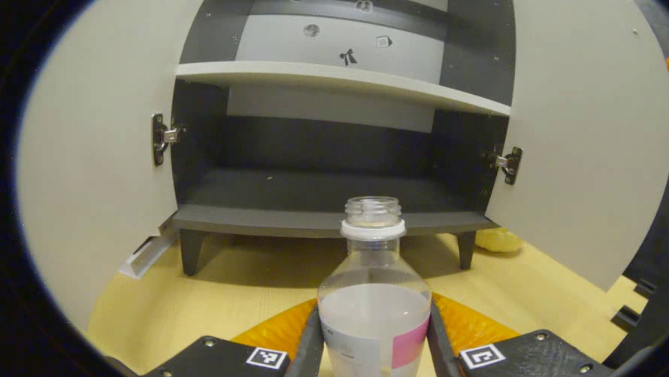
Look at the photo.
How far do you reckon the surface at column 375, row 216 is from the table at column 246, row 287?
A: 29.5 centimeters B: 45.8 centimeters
A: 29.5 centimeters
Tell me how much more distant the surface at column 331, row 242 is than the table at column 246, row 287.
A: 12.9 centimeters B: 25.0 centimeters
A: 12.9 centimeters
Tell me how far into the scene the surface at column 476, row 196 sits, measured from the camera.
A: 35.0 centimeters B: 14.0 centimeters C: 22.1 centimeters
A: 35.0 centimeters
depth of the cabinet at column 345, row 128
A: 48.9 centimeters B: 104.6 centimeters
A: 48.9 centimeters
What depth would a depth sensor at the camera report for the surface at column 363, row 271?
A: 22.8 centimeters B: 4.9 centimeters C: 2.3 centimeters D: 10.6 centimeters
D: 10.6 centimeters
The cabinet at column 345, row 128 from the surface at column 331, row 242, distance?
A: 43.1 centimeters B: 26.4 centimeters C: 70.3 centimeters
B: 26.4 centimeters
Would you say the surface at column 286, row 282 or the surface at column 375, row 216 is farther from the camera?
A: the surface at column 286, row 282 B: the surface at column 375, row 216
A: the surface at column 286, row 282
